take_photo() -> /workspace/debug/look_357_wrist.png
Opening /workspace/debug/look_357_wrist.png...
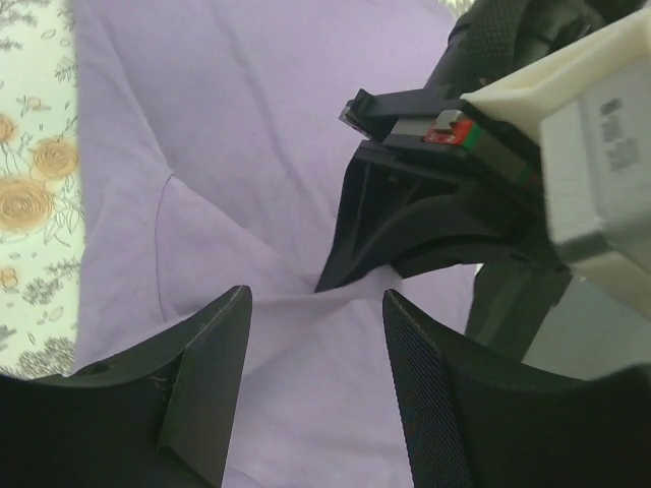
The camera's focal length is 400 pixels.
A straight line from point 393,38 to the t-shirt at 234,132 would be 24.1cm long.
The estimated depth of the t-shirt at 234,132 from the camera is 35.3cm.
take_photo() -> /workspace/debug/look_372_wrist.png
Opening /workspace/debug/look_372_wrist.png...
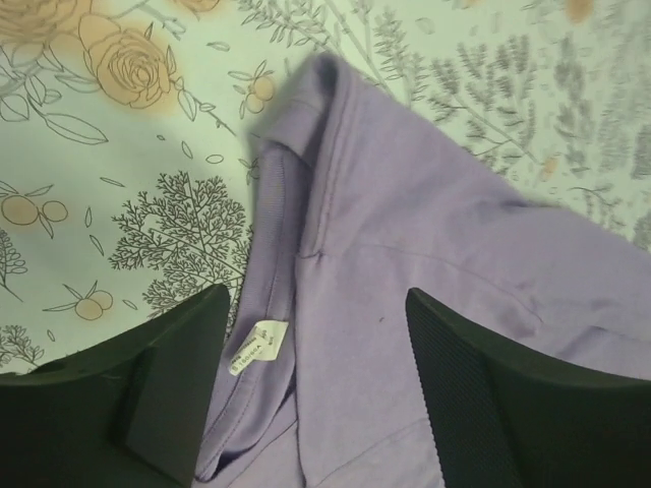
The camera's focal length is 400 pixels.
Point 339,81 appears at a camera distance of 17.5cm.
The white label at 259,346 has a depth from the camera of 21.0cm.
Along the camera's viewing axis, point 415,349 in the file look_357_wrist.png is 9.7cm out.
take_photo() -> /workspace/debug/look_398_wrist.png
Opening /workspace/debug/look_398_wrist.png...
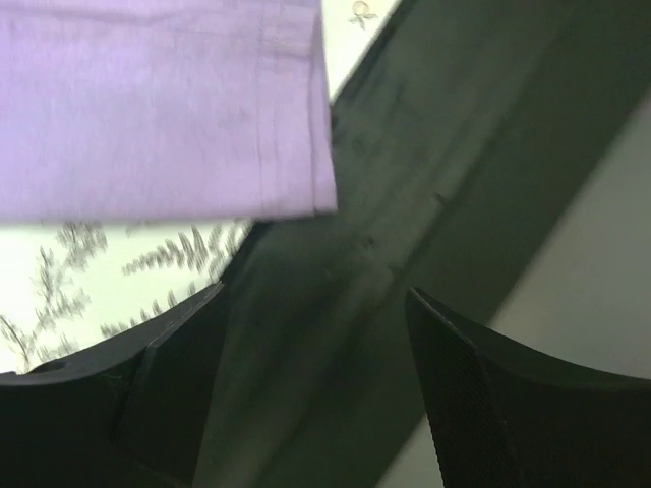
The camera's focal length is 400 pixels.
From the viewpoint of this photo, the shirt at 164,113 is 15.6cm away.
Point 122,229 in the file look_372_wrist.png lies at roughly 16.4cm from the camera.
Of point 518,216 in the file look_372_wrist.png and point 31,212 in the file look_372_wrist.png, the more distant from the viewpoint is point 518,216 in the file look_372_wrist.png.
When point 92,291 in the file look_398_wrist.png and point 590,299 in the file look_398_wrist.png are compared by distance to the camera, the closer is point 92,291 in the file look_398_wrist.png.
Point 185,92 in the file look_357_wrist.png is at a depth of 33.8cm.
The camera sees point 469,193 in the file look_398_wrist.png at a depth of 17.7cm.
